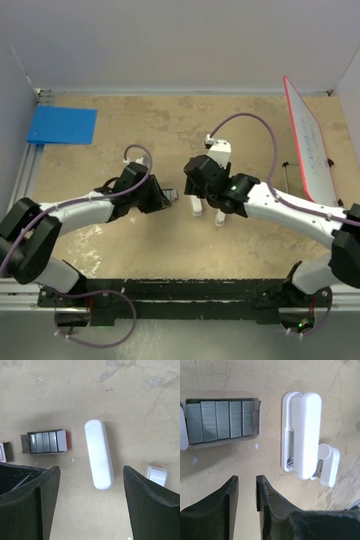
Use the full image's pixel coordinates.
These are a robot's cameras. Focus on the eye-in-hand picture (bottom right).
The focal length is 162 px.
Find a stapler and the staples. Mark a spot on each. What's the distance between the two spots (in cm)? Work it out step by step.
Stapler: pixel (304, 433), depth ≈ 17.7 cm
Staples: pixel (218, 422), depth ≈ 14.5 cm
Difference in the image plane ≈ 8.7 cm
Depth difference = 17.7 - 14.5 = 3.2 cm
Straight-line distance = sqrt(difference in the image plane^2 + depth difference^2) = sqrt(8.7^2 + 3.2^2) = 9.3 cm
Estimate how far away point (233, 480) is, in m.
0.126
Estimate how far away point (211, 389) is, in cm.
13.9
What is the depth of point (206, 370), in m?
0.132
